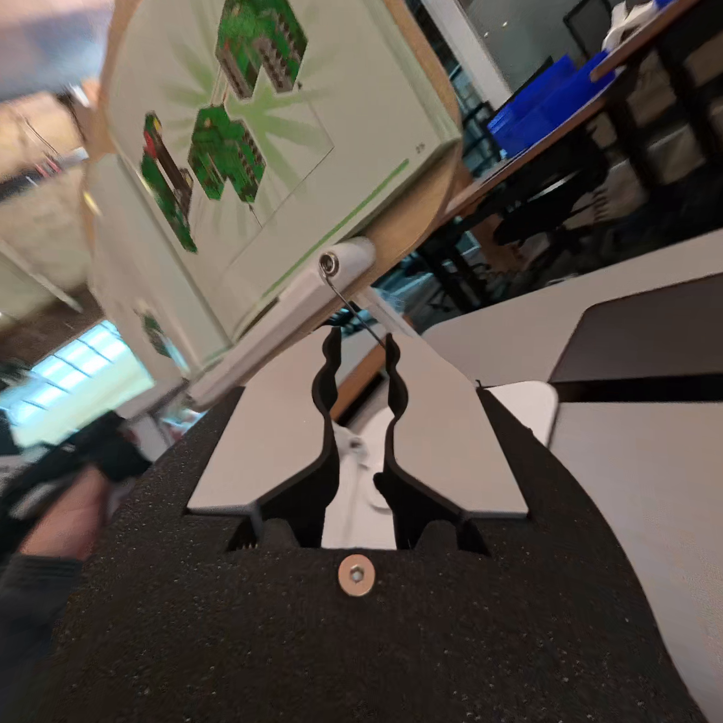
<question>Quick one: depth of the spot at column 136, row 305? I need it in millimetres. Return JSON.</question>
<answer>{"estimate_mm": 284}</answer>
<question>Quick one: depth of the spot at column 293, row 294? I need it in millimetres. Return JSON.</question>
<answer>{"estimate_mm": 166}</answer>
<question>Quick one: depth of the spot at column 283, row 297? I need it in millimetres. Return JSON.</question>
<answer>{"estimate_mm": 172}</answer>
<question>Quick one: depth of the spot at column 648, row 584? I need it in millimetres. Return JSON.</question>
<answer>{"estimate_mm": 120}</answer>
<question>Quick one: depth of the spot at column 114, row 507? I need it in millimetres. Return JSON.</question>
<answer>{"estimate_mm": 258}</answer>
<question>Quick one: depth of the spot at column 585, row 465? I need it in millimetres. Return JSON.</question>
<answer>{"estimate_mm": 171}</answer>
